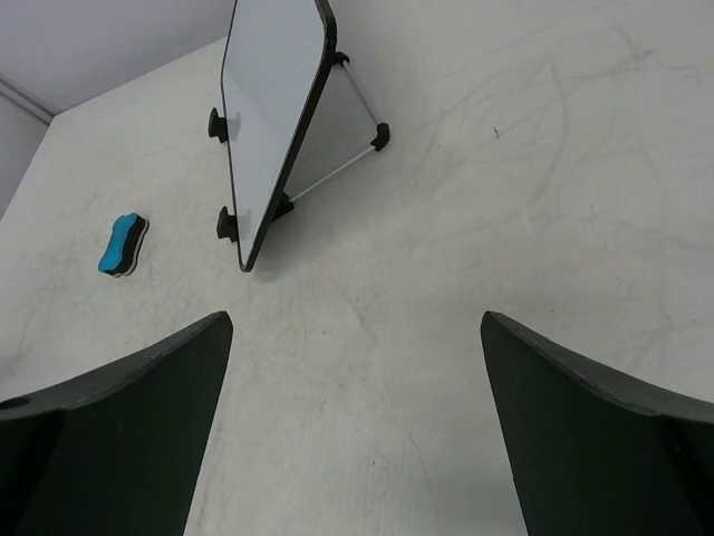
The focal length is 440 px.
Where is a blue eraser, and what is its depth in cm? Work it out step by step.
Location: (129, 228)
Endpoints: (114, 275), (134, 213)
Size in the image = sqrt((134 - 114)**2 + (275 - 213)**2) = 65 px
Real size ~ 7.4 cm
Distance = focal length * real size / size in the image = 440 * 7.4 / 65 = 50.1 cm
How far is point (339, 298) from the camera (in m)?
0.334
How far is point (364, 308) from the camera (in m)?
0.320
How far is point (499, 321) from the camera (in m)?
0.139
